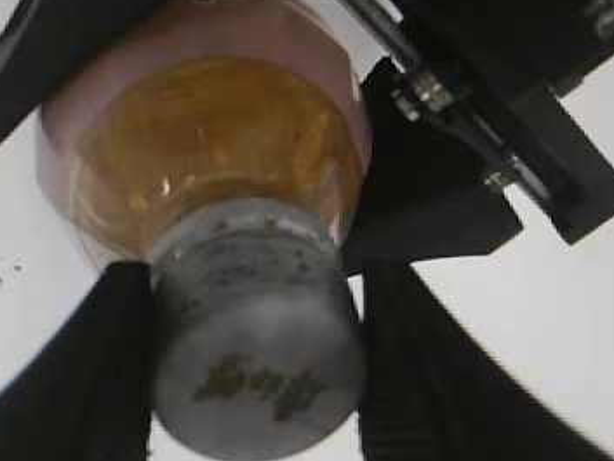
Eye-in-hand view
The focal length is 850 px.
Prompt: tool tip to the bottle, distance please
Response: Roughly 1.0 inches.

